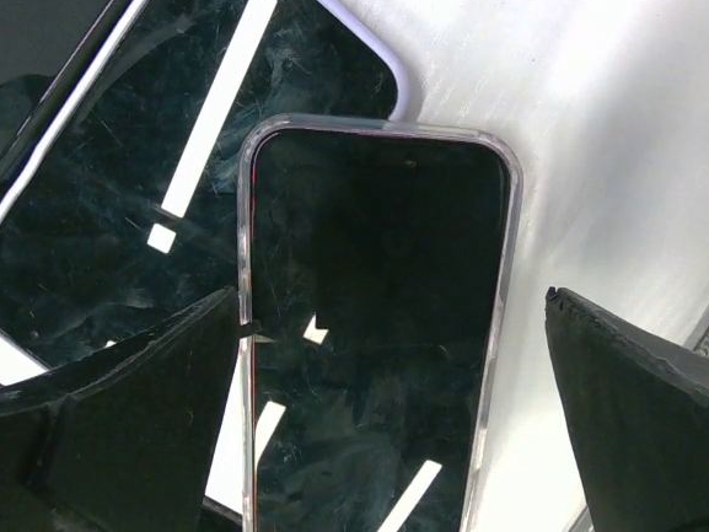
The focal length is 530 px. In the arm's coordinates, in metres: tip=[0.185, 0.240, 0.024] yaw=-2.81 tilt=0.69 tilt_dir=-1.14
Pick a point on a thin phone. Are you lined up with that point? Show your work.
Thin phone: at (380, 200)
Spot straight below the gripper: (392, 295)
Gap right in the image: about -0.002 m
Gap up in the image: about 0.027 m
Image right, in the arm's axes = (cos(yaw), sin(yaw)) = (cos(-2.81), sin(-2.81)) = (-0.946, -0.326)
Image up, in the arm's axes = (-sin(yaw), cos(yaw)) = (0.326, -0.946)
Move = gap right * image right + gap up * image up = -0.002 * (-0.946, -0.326) + 0.027 * (0.326, -0.946) = (0.011, -0.025) m
Target = tip + move = (0.185, 0.240) + (0.011, -0.025) = (0.196, 0.215) m
Distance to move = sqrt(0.011^2 + (-0.025)^2) = 0.027 m
Lined up (within 0.02 m)? 0.027 >= 0.02, so no
